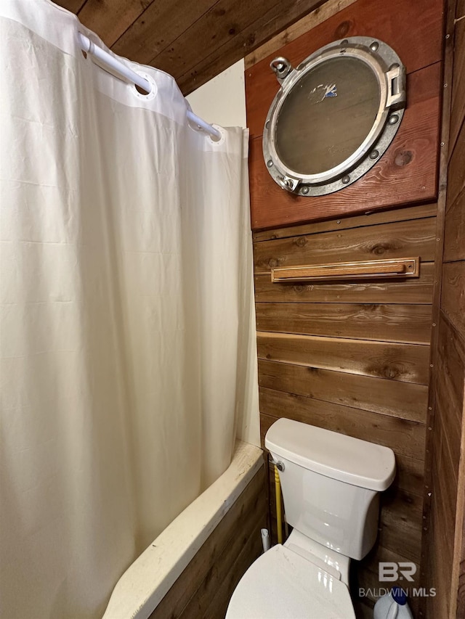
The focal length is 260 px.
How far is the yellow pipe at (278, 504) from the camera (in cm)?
108.8
